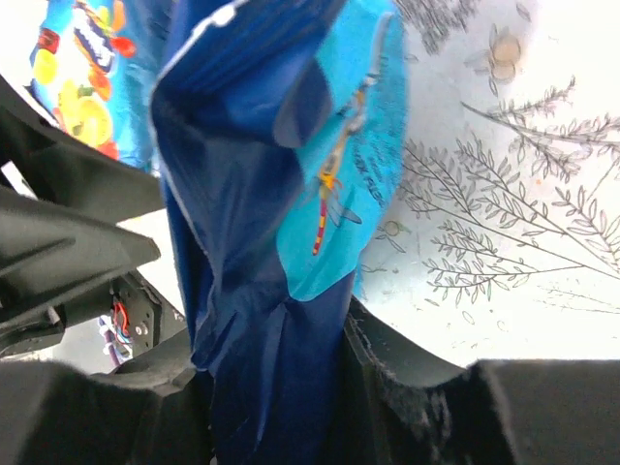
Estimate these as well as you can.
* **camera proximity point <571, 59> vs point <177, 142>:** Point <177, 142>.
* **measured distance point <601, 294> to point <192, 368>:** 16.3 centimeters.
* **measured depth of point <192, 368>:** 7.4 centimeters.
